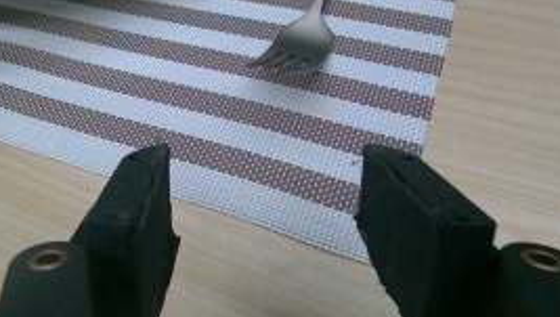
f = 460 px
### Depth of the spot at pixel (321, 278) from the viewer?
140 mm.

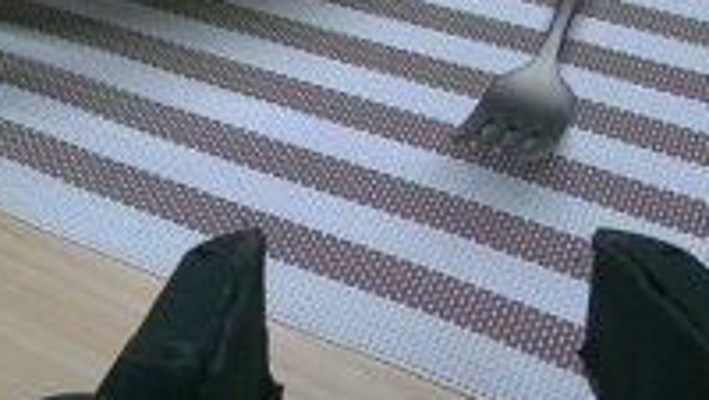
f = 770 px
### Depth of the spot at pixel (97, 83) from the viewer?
221 mm.

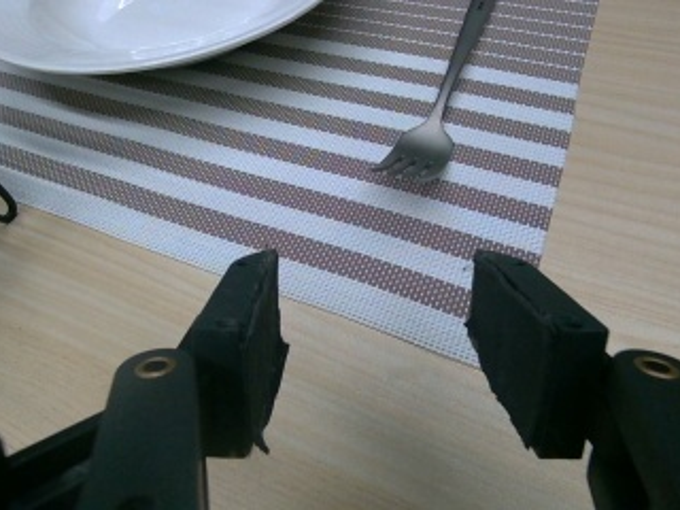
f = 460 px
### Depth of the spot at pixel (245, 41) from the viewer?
192 mm.

